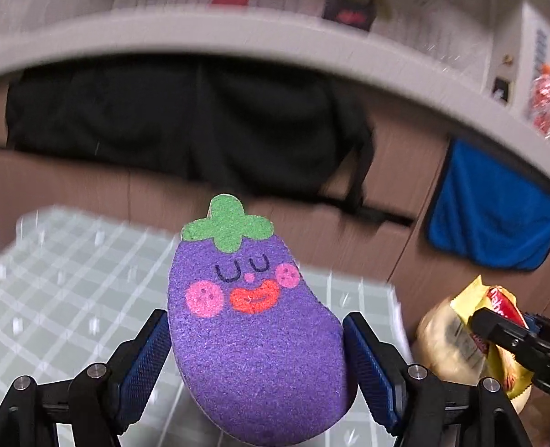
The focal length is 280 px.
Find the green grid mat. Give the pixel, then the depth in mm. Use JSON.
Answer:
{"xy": [41, 296], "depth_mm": 249}

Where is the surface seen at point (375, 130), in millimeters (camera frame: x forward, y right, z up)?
(330, 129, 120)

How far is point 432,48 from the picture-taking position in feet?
2.290

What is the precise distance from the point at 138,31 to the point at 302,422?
0.406 m

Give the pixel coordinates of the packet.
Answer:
(515, 377)

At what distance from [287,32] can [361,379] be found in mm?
324

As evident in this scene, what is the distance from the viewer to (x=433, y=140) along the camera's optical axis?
324 millimetres

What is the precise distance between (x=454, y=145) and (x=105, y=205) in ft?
1.776

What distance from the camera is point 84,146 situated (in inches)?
13.52

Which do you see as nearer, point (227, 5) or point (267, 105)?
point (267, 105)

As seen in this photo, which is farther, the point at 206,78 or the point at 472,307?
the point at 206,78

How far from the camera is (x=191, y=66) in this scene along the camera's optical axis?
30.1cm

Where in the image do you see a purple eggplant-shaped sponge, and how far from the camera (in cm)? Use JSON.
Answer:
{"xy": [256, 332], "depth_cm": 9.6}

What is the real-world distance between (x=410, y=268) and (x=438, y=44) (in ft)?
2.656

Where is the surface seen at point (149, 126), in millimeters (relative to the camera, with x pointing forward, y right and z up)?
(327, -162, 131)

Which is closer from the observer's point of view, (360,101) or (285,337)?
(285,337)

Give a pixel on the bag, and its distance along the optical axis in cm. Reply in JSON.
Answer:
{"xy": [445, 350], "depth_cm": 30.6}

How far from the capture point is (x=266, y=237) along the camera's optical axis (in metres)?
0.123

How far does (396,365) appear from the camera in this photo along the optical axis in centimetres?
7.6

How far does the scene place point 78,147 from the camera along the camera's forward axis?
13.53 inches

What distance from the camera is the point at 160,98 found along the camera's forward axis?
31.2cm
